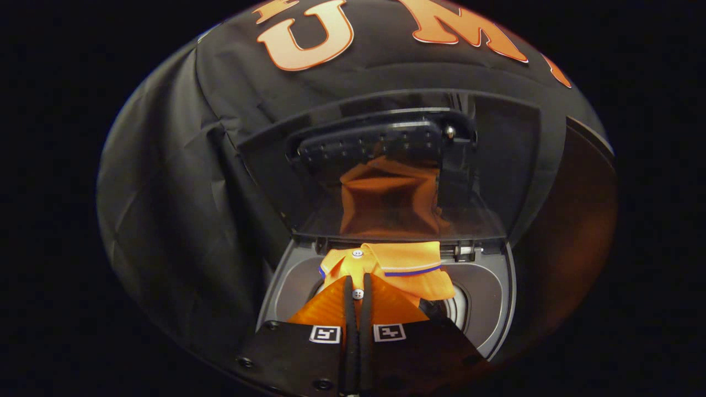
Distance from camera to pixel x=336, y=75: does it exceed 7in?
yes

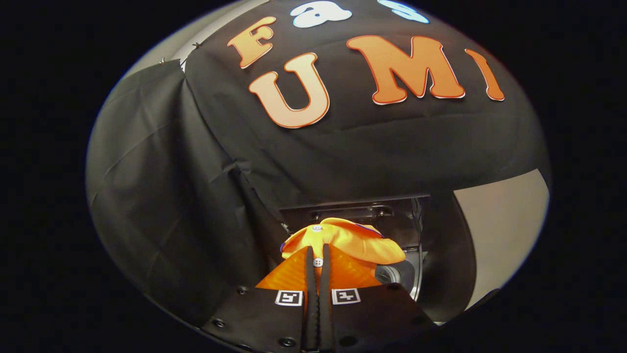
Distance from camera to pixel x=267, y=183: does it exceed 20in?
yes

